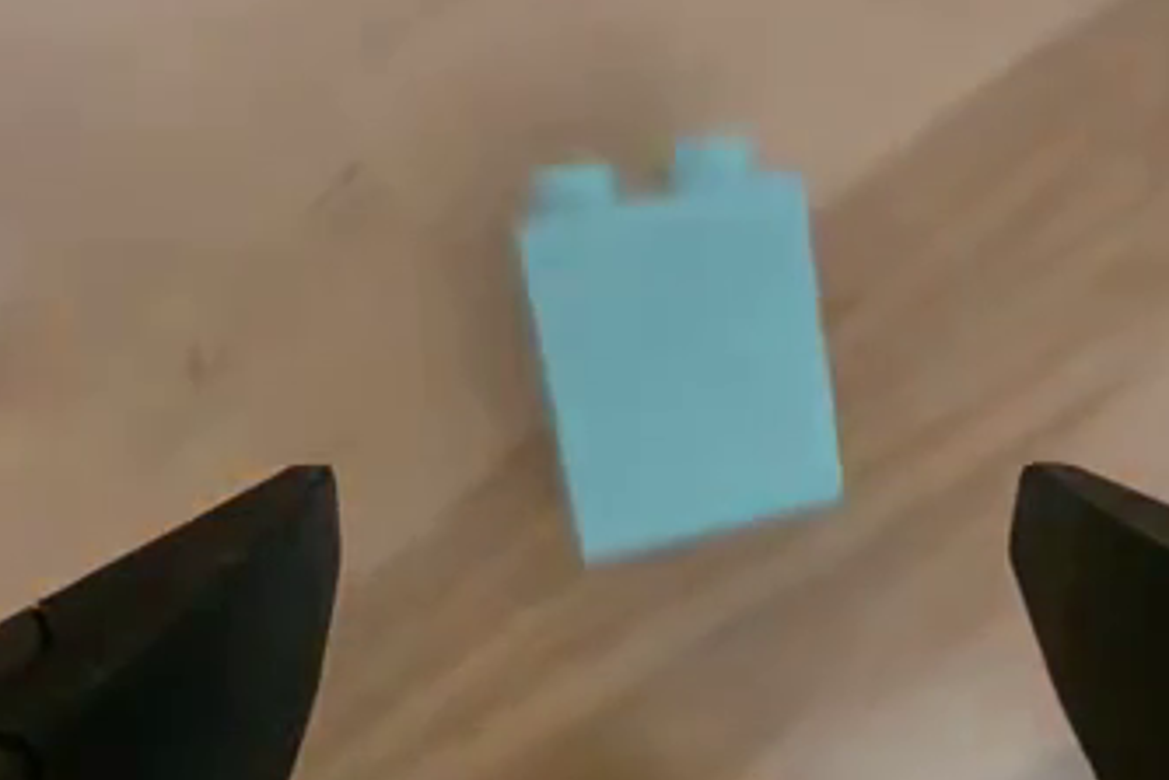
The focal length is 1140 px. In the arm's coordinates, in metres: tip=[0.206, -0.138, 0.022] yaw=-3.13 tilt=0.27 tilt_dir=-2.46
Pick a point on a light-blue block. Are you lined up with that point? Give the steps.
Light-blue block: pixel (677, 365)
Where the gripper would land: (649, 465)
Error right in the image ≈ 0.003 m
Error up in the image ≈ 0.011 m
Image right, in the arm's axes = (cos(yaw), sin(yaw)) = (cos(-3.13), sin(-3.13)) = (-1.000, -0.012)
Image up, in the arm's axes = (-sin(yaw), cos(yaw)) = (0.012, -1.000)
Move = error right × image right + error up × image up = 0.003 × (-1.000, -0.012) + 0.011 × (0.012, -1.000) = (-0.003, -0.011) m
Target = tip + move = (0.206, -0.138) + (-0.003, -0.011) = (0.203, -0.149) m
Length of the move = √((-0.003)² + (-0.011)²) = 0.011 m
Lined up (within 0.02 m)? 0.011 < 0.02, so yes
